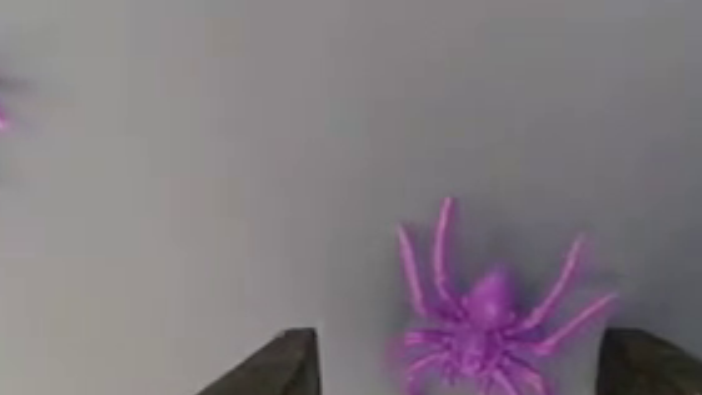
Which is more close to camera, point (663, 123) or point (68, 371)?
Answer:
point (663, 123)
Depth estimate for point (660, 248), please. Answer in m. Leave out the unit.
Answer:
0.097
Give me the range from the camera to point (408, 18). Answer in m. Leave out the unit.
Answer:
0.101
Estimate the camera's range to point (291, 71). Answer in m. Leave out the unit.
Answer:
0.107
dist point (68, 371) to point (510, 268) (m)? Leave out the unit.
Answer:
0.072
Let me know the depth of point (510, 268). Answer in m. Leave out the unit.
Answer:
0.104
